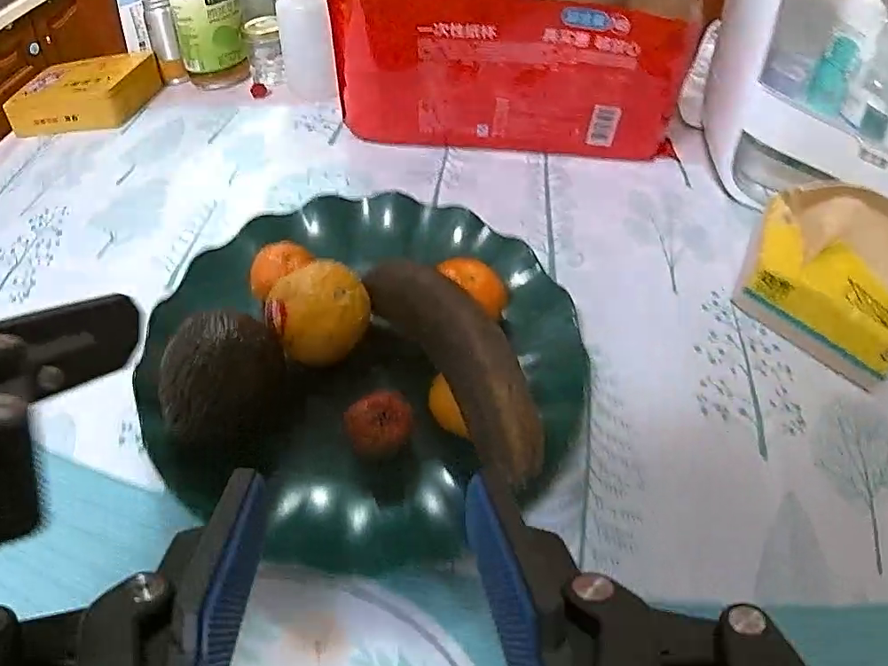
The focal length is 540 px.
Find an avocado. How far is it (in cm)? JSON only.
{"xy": [223, 365], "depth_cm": 24.1}
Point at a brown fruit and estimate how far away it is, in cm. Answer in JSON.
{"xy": [375, 421], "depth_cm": 24.5}
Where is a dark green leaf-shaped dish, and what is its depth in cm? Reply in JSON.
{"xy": [346, 513], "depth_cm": 24.4}
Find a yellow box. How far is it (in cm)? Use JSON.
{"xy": [99, 93], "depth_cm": 47.4}
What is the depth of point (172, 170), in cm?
44.1
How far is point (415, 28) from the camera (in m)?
0.334
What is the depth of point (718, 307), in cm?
31.4
